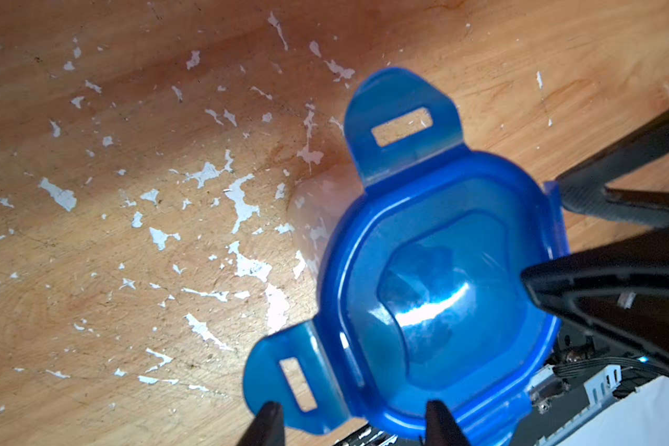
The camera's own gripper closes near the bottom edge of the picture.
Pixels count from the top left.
Prompt: Horizontal and vertical move so the jaws point at the blue lid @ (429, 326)?
Response: right 0.9 inches, then up 0.5 inches

